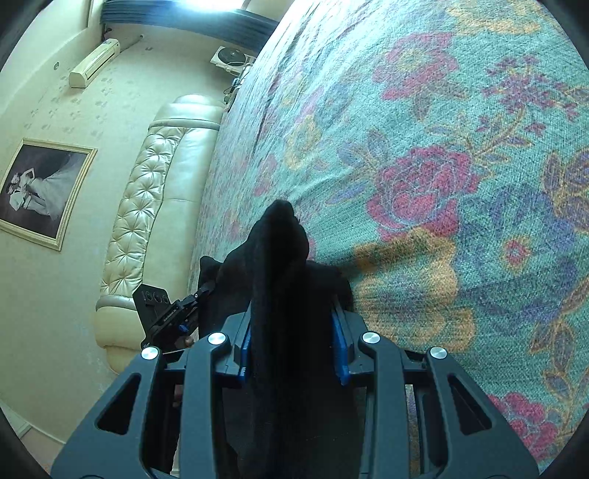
Could you work out the distance between the cream tufted headboard at <147, 206> and the bed cover at <441, 147>? -> 61.3 inches
Could you work out the distance between the spot at <267, 179> and the black pants at <283, 258>? -> 9.6 inches
Could you work out the distance between the spot at <248, 191> and the spot at <229, 361>? -> 14.5 inches
Could you work out the distance between the spot at <480, 220> and the spot at <249, 75>? -> 56.8 inches
Could you work out the distance between the spot at <210, 154> and the spot at <194, 170>? -> 6.6 inches
